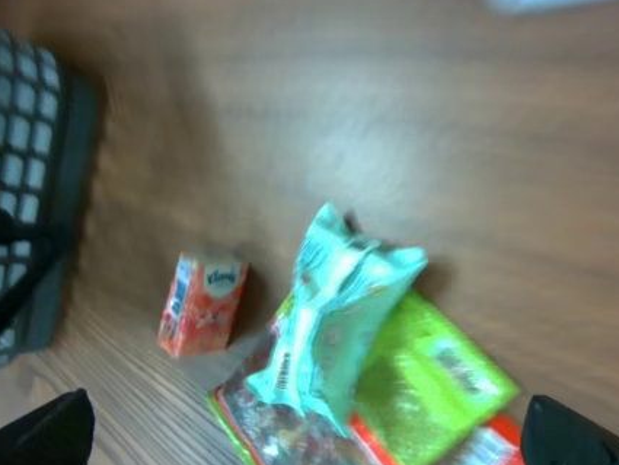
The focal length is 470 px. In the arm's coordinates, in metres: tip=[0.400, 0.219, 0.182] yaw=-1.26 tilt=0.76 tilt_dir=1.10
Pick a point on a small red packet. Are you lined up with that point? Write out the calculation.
Small red packet: pixel (206, 289)
Where the gripper would land if lowered vertically: (507, 333)
Gap right in the image ≈ -0.192 m
Gap up in the image ≈ 0.021 m
Image right, in the arm's axes = (cos(yaw), sin(yaw)) = (cos(-1.26), sin(-1.26)) = (0.306, -0.952)
Image up, in the arm's axes = (-sin(yaw), cos(yaw)) = (0.952, 0.306)
Move = gap right × image right + gap up × image up = -0.192 × (0.306, -0.952) + 0.021 × (0.952, 0.306) = (-0.039, 0.189) m
Target = tip + move = (0.400, 0.219) + (-0.039, 0.189) = (0.361, 0.408) m
Distance to move = √((-0.039)² + 0.189²) = 0.193 m
Lined up (within 0.02 m)? 0.193 ≥ 0.02, so no
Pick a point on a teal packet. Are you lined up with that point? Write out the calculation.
Teal packet: pixel (351, 274)
Where the gripper would land if lowered vertically: (507, 333)
Gap right in the image ≈ -0.077 m
Gap up in the image ≈ 0.031 m
Image right, in the arm's axes = (cos(yaw), sin(yaw)) = (cos(-1.26), sin(-1.26)) = (0.306, -0.952)
Image up, in the arm's axes = (-sin(yaw), cos(yaw)) = (0.952, 0.306)
Move = gap right × image right + gap up × image up = -0.077 × (0.306, -0.952) + 0.031 × (0.952, 0.306) = (0.006, 0.083) m
Target = tip + move = (0.400, 0.219) + (0.006, 0.083) = (0.406, 0.302) m
Distance to move = √(0.006² + 0.083²) = 0.083 m
Lined up (within 0.02 m)? 0.083 ≥ 0.02, so no
